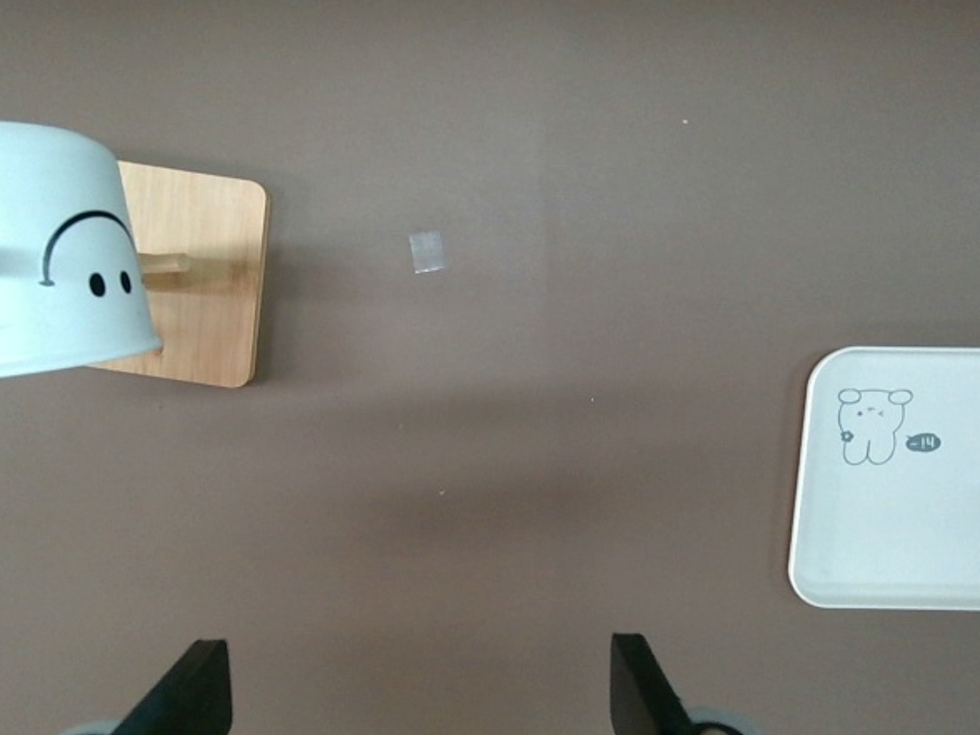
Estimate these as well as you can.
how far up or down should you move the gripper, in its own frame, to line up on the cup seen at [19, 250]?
Up: 0.11 metres

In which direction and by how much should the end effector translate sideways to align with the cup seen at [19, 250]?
Left: 0.15 metres

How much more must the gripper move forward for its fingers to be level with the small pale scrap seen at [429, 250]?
Roughly 0.35 metres

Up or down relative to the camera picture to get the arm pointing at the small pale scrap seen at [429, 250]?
Up

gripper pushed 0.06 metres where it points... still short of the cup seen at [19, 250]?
Yes

